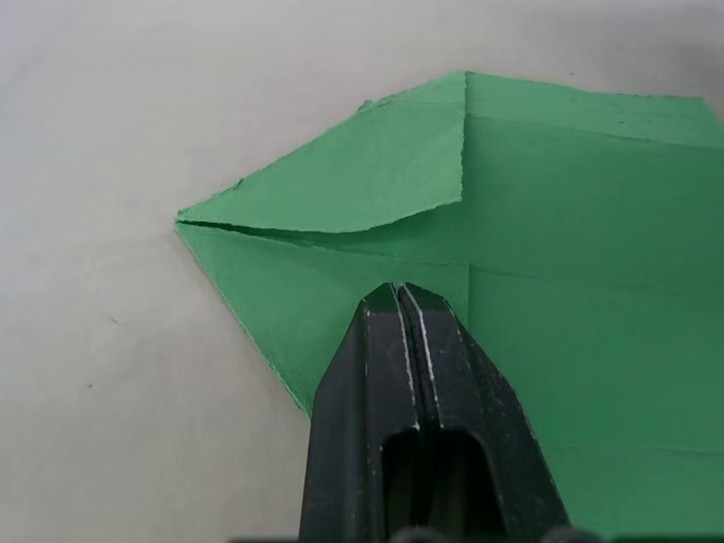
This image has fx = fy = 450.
what is distance of the point at [75, 419] to the camera
Options: 3.7 inches | 2.0 inches
3.7 inches
What depth does the camera see the point at [110, 387] at?
Options: 6.4 inches | 3.6 inches | 20.2 inches | 11.3 inches
3.6 inches
Is the distance from the camera to the point at [568, 77] greater than the distance to the point at [289, 229]?
Options: Yes | No
Yes
How far is the point at [649, 119] from where the picture was taken?
Options: 6.1 inches | 3.0 inches | 26.1 inches | 12.7 inches
6.1 inches
How far away from the viewer does the point at [230, 309] sit?
Options: 6.5 inches | 4.0 inches
4.0 inches
depth from camera for the point at [445, 247]
Options: 4.4 inches | 2.3 inches
4.4 inches
